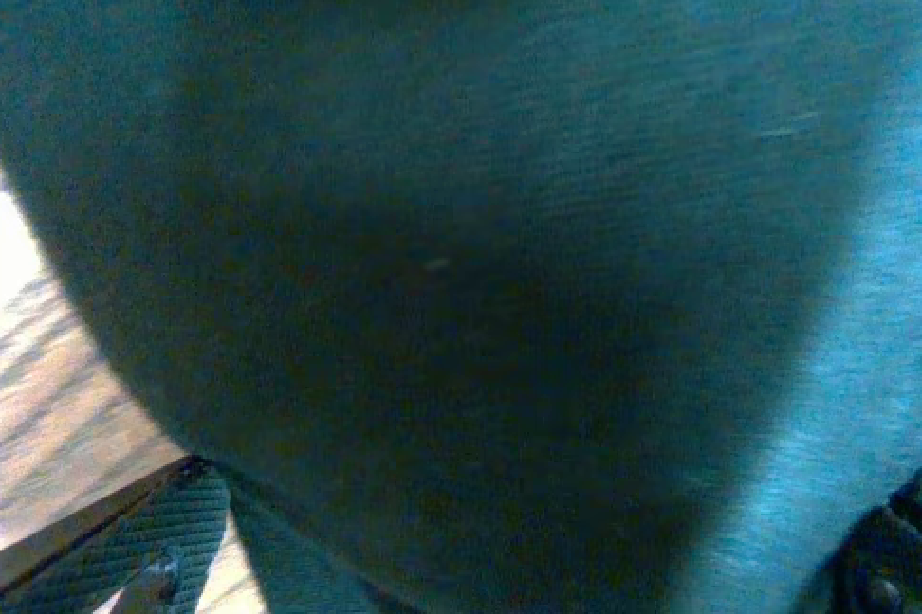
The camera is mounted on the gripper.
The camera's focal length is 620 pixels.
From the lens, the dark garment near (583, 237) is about 0.088 m away.
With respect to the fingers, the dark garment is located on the right.
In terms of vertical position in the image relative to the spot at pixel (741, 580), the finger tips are further up.
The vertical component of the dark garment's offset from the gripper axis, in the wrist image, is 0.038 m up.
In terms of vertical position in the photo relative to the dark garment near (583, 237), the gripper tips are further down.
